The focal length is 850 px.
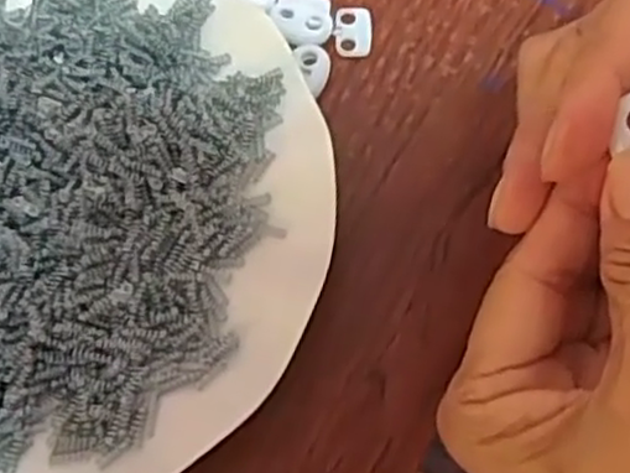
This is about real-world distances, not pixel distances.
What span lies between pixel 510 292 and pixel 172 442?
0.335ft

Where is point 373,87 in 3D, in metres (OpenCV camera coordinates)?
(0.020, -0.051, 0.291)

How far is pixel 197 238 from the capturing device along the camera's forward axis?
260 millimetres

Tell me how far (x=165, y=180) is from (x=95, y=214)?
2.4 cm

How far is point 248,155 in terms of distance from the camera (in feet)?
0.868

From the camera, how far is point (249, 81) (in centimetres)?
27.0

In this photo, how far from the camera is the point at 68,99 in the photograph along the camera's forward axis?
271 millimetres

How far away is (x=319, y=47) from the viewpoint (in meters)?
0.290

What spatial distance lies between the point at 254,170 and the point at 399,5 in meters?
0.087

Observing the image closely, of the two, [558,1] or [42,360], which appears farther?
[558,1]

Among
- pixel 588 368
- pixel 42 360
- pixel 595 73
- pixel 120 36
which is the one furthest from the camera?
pixel 120 36

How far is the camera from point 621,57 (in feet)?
0.616

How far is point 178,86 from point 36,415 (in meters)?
0.110

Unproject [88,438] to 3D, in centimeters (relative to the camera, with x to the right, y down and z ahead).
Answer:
(-6.4, 5.7, 23.9)

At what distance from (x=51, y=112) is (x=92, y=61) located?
0.022 meters

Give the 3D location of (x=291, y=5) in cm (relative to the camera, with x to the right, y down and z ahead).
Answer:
(-0.8, -8.0, 29.5)

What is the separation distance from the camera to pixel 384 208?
27.9 centimetres

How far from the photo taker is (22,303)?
10.06 inches

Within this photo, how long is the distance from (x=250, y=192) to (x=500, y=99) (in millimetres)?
94

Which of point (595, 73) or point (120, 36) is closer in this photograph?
point (595, 73)

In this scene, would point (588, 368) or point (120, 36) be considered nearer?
point (588, 368)

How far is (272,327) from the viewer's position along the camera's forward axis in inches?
9.76

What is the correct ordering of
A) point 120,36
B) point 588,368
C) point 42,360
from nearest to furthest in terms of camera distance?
point 588,368 → point 42,360 → point 120,36
